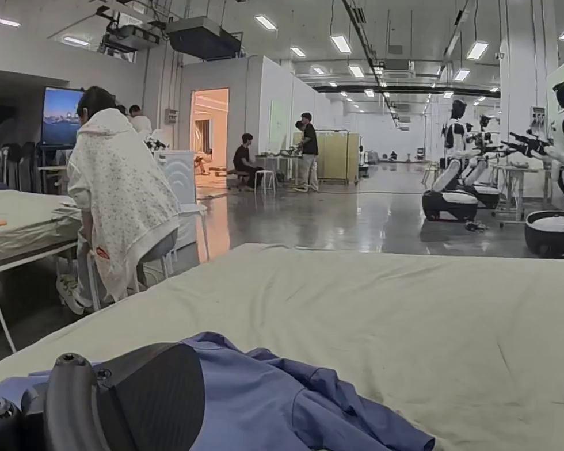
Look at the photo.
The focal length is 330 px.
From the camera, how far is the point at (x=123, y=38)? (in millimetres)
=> About 6231 millimetres
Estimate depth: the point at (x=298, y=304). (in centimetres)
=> About 77.5 centimetres
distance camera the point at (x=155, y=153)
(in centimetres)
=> About 250.6 centimetres
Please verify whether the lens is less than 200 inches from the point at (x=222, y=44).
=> No
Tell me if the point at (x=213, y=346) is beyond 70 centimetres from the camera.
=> No
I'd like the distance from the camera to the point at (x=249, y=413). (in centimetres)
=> About 41.4 centimetres
